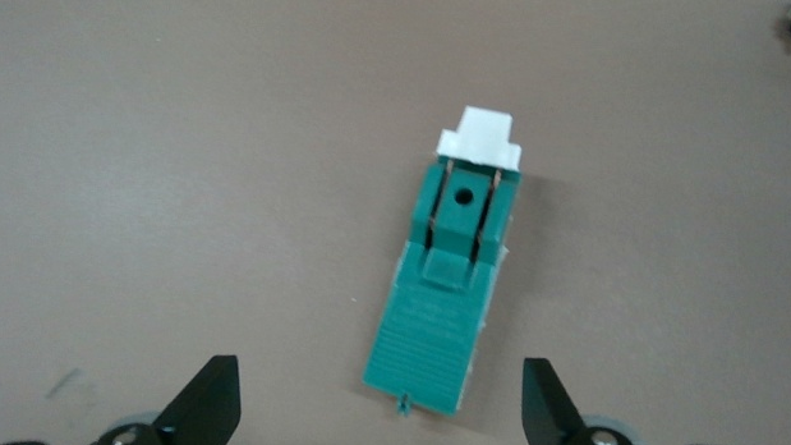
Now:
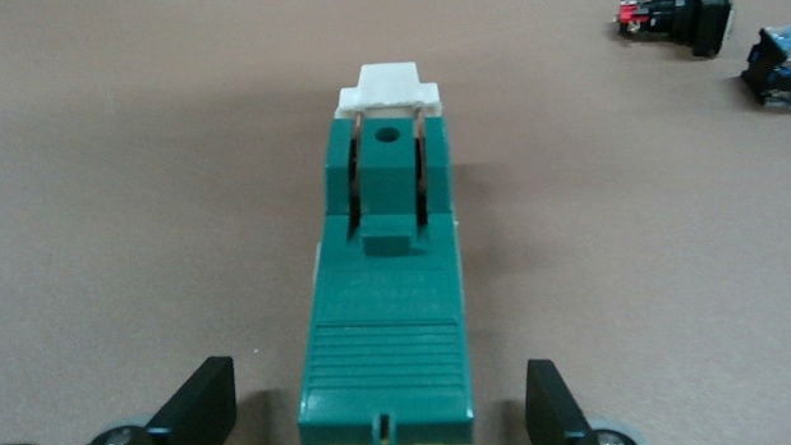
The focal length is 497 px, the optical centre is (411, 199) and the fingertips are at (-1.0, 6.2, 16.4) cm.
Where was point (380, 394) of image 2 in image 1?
[406, 382]
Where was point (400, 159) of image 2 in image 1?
[465, 224]
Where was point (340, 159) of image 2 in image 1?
[423, 210]
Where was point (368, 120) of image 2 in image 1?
[458, 168]
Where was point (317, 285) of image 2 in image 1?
[391, 294]
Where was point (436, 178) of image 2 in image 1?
[486, 245]
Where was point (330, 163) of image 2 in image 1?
[416, 212]
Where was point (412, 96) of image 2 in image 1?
[495, 159]
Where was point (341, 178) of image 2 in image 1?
[421, 226]
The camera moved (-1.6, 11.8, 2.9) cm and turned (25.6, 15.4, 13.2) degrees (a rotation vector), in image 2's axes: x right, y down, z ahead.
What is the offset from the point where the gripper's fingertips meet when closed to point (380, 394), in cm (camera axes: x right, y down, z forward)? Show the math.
In image 1: (406, 382)
Lens distortion: small
Corrected for the turn = (406, 382) rotated by (-25.6, -15.4, -13.2) degrees = (334, 736)
Shift in y = 736 - 394 = 342 px
Pixels from centre = 736 - 199 = 537 px
Depth = (focal length × move down - pixels from centre × move ahead) / shift = (497 × 11.8 - 537 × 2.9) / 342 = (5864.6 - 1557.3) / 342 = 4307.3 / 342 = 12.6 cm
Right of the camera = (x - centre x) × depth / focal length = (380 - 411) × 12.6 / 497 = -0.8 cm
Down from the camera = (y - centre y) × depth / focal length = (394 - 199) × 12.6 / 497 = 4.9 cm
Offset = (right, down, depth) - fingertips = (-0.8, 4.9, 12.6) - (-1.0, 6.2, 16.4) = (0.2, -1.3, -3.8) cm
Between the fingers? maybe
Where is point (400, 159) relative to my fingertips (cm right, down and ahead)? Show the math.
In image 1: (465, 224)
Lens distortion: small
Corrected for the turn = (465, 224) rotated by (-25.6, -15.4, -13.2) degrees = (361, 470)
Shift in y = 470 - 159 = 311 px
Pixels from centre = 470 - 199 = 271 px
Depth = (focal length × move down - pixels from centre × move ahead) / shift = (497 × 11.8 - 271 × 2.9) / 311 = (5864.6 - 785.9) / 311 = 5078.7 / 311 = 16.3 cm
Right of the camera = (x - centre x) × depth / focal length = (400 - 411) × 16.3 / 497 = -0.4 cm
Down from the camera = (y - centre y) × depth / focal length = (159 - 199) × 16.3 / 497 = -1.3 cm
Offset = (right, down, depth) - fingertips = (-0.4, -1.3, 16.3) - (-1.0, 6.2, 16.4) = (0.6, -7.5, -0.1) cm
Between the fingers? no
